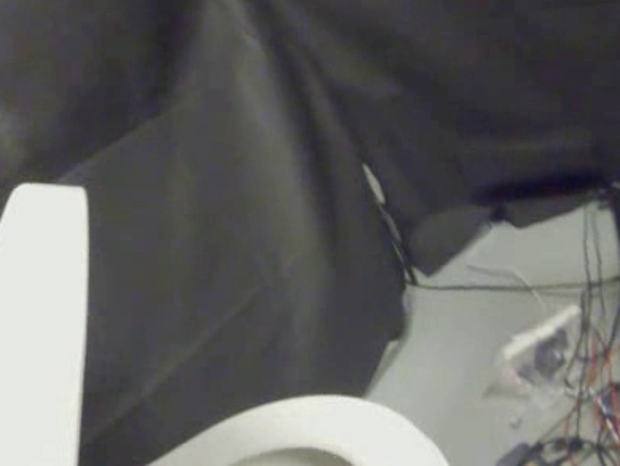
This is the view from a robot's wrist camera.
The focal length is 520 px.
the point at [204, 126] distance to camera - 33.5 inches
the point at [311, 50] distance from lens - 40.6 inches
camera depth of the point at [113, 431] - 25.9 inches
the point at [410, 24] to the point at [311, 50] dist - 8.9 inches
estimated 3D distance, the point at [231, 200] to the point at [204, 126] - 5.8 inches
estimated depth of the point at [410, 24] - 38.6 inches
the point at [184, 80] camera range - 33.0 inches
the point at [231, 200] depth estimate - 33.9 inches
